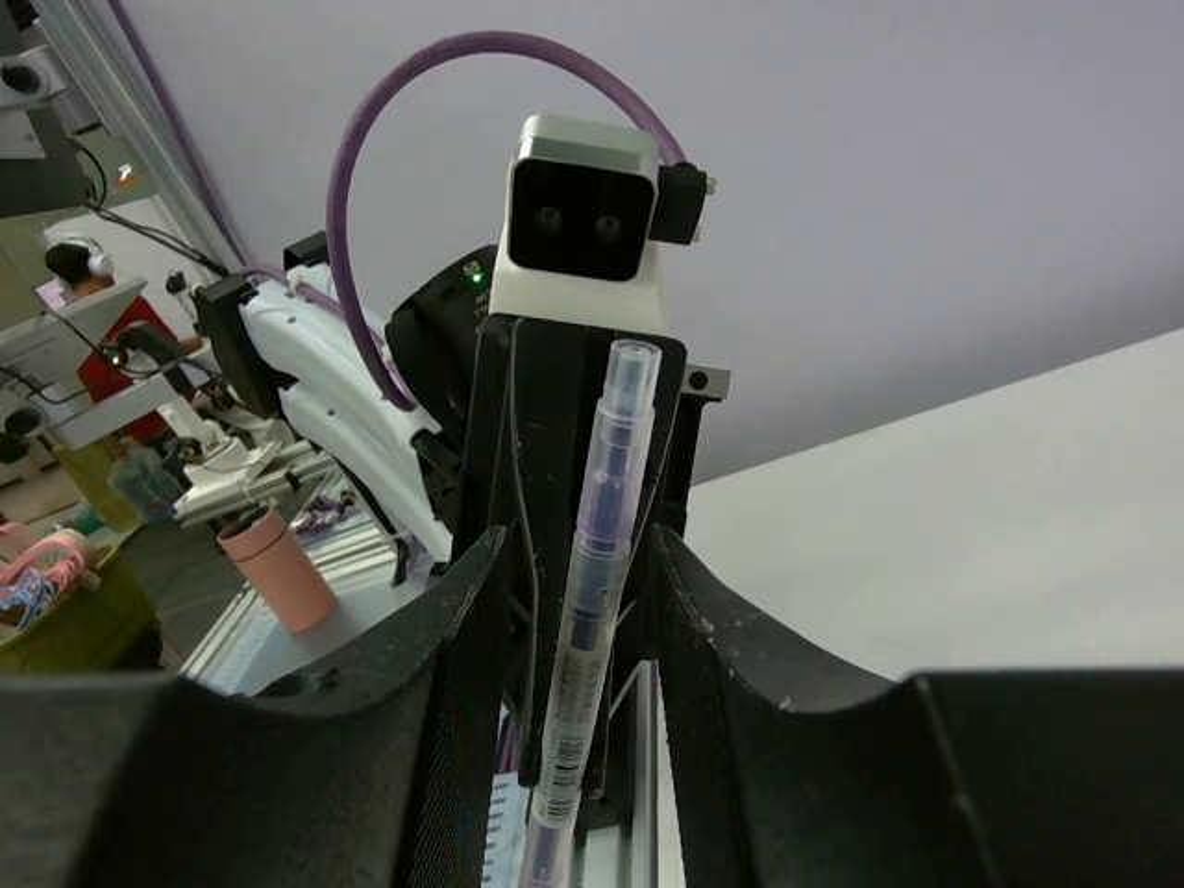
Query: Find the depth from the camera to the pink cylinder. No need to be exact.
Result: about 76 cm
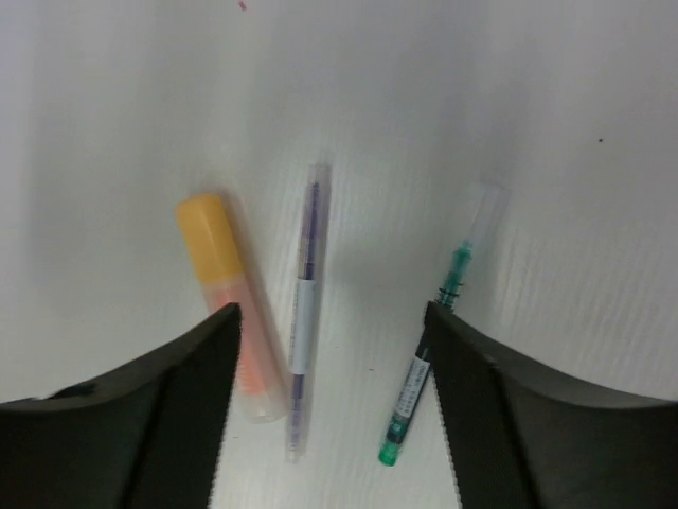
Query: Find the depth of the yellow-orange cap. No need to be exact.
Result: about 20 cm
